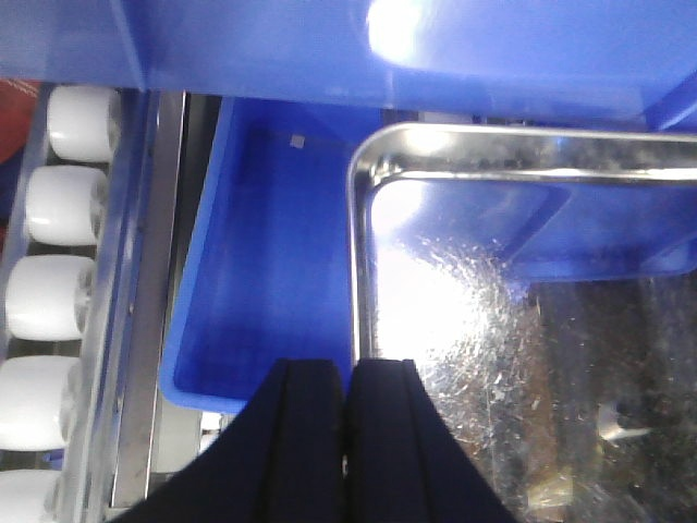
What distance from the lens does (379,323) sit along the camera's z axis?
0.23 metres

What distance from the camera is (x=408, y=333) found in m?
0.23

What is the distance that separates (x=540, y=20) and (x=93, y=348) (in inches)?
8.69

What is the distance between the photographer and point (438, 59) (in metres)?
0.23

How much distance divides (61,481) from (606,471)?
0.701 ft

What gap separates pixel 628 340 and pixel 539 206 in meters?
0.07

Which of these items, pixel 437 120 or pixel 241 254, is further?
pixel 241 254

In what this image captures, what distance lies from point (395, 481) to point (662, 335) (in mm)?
217

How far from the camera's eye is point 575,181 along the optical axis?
0.26 m

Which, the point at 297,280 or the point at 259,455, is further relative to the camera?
the point at 297,280

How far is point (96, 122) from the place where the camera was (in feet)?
0.81

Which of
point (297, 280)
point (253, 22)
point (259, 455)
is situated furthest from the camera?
point (297, 280)

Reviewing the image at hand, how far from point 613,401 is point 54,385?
0.23 metres

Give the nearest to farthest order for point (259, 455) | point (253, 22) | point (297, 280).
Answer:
point (259, 455) < point (253, 22) < point (297, 280)

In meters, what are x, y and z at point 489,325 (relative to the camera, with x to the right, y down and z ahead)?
(0.069, 0.039, 0.242)

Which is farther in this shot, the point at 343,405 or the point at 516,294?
the point at 516,294

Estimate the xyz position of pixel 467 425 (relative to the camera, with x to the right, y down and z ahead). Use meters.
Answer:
(0.055, 0.078, 0.225)

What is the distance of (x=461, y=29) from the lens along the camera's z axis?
0.22 meters

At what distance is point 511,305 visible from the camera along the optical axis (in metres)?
0.25

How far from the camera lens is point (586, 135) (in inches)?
9.82

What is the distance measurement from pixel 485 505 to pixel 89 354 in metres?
0.19

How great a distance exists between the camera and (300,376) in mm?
104

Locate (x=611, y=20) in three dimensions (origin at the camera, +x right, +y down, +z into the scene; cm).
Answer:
(11.1, -8.7, 21.8)
